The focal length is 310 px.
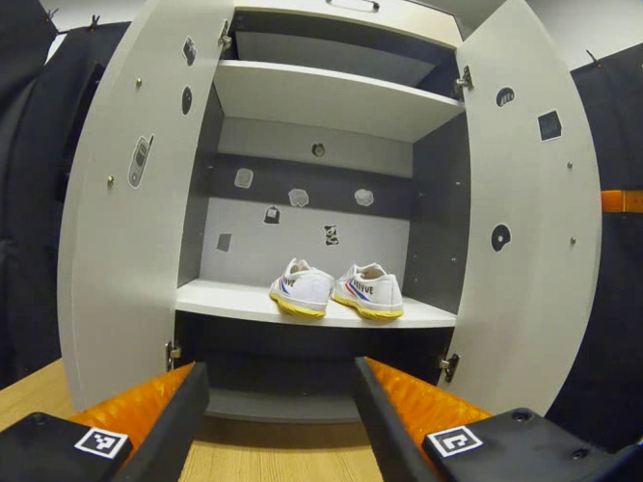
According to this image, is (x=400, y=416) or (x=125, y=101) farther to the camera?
(x=125, y=101)

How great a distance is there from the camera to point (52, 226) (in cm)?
69.4

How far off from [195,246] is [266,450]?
51.7 centimetres

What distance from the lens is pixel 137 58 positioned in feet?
0.587

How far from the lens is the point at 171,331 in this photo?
40.6 centimetres

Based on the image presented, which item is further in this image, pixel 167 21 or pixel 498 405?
pixel 498 405

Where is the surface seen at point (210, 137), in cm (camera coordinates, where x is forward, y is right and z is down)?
(58.0, -22.7, -24.6)

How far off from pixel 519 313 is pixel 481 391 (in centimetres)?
15.8

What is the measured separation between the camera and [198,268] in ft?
2.211

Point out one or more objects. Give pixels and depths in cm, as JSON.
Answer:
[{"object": "cabinet", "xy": [330, 95], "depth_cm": 55.6}]

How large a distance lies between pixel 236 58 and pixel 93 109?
60.9cm

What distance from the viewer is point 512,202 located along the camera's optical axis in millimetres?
397

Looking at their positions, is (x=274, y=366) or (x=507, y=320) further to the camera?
(x=274, y=366)

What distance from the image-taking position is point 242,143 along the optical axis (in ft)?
2.290

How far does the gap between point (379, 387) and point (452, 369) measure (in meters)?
0.459

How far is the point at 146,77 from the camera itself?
0.676 feet

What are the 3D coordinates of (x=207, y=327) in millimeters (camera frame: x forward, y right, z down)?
(721, -283, 254)

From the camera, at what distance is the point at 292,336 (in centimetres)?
77.0
